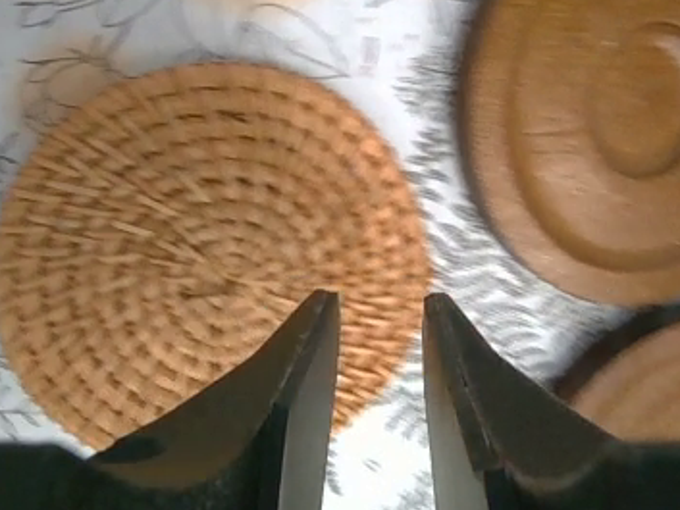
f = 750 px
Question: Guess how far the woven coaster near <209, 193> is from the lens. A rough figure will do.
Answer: About 16 cm

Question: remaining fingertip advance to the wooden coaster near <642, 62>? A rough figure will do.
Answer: About 7 cm

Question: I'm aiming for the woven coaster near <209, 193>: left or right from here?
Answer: Left

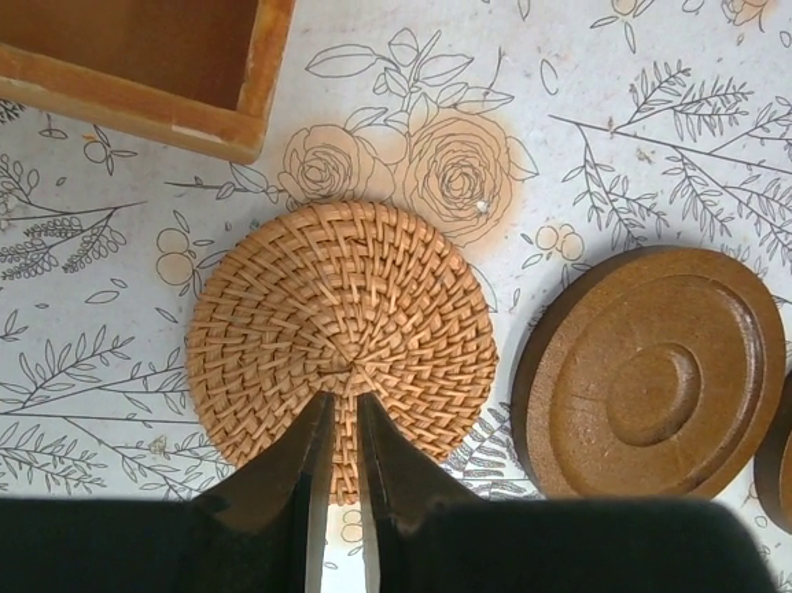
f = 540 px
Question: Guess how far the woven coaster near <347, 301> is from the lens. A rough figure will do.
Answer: About 16 cm

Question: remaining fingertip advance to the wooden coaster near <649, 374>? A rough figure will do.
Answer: About 3 cm

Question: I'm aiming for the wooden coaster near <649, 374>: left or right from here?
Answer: Right

